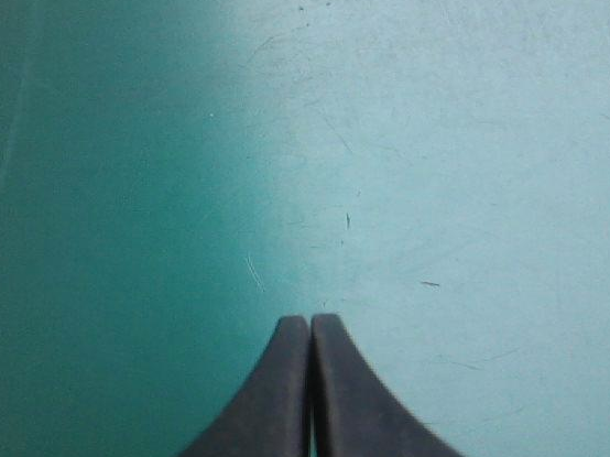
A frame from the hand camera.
The range from the camera to the surface at column 546, row 443 is 24 centimetres.
In this image, the depth of the surface at column 532, row 374 is roughly 25 centimetres.
The distance from the surface at column 43, row 206 to the surface at column 249, row 345 is 13 centimetres.
The surface at column 43, row 206 appears at a camera distance of 28 centimetres.
From the lens, the surface at column 24, row 65 is about 31 centimetres away.
